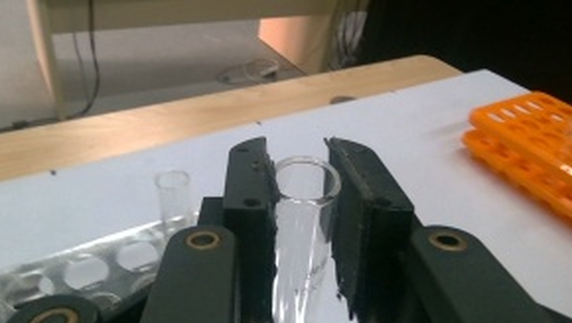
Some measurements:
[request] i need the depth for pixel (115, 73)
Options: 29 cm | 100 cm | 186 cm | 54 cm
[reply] 186 cm
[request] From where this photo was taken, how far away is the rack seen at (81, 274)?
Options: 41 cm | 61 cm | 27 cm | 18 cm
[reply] 18 cm
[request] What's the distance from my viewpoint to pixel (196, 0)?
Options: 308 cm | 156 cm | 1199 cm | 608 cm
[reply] 156 cm
